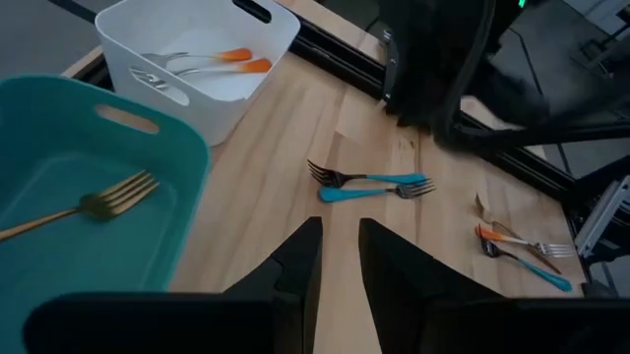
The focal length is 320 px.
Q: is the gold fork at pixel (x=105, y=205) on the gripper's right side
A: No.
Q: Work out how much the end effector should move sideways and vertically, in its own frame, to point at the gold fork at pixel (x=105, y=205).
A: 18.3 cm left, then 5.2 cm down.
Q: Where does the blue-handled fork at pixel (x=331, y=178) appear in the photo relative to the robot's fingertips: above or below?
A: Above.
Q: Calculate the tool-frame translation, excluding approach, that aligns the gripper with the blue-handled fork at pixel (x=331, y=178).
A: 0.6 cm right, then 7.6 cm down.
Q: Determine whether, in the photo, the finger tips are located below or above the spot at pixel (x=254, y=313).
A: Above.
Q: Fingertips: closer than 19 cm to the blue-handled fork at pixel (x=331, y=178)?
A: No.
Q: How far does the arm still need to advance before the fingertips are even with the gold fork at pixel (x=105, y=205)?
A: 13.9 cm.
